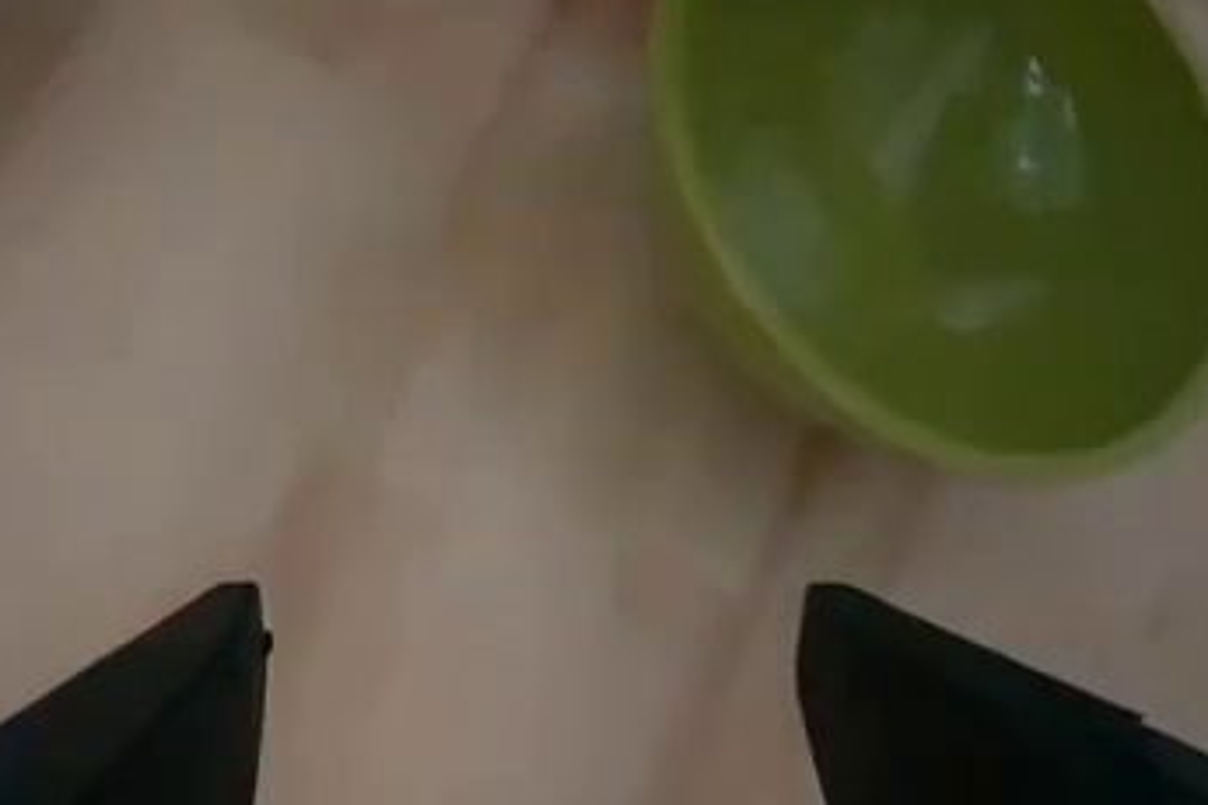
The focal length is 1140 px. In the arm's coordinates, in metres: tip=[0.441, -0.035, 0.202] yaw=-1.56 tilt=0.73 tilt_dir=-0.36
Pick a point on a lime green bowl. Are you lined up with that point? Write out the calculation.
Lime green bowl: at (950, 222)
Where the gripper would land, going straight down: (248, 755)
Error right in the image ≈ 0.229 m
Error up in the image ≈ 0.182 m
Image right, in the arm's axes = (cos(yaw), sin(yaw)) = (cos(-1.56), sin(-1.56)) = (0.011, -1.000)
Image up, in the arm's axes = (-sin(yaw), cos(yaw)) = (1.000, 0.011)
Move = error right × image right + error up × image up = 0.229 × (0.011, -1.000) + 0.182 × (1.000, 0.011) = (0.185, -0.227) m
Target = tip + move = (0.441, -0.035) + (0.185, -0.227) = (0.626, -0.262) m
Length of the move = √(0.185² + (-0.227)²) = 0.293 m
Lined up (within 0.02 m)? 0.293 ≥ 0.02, so no
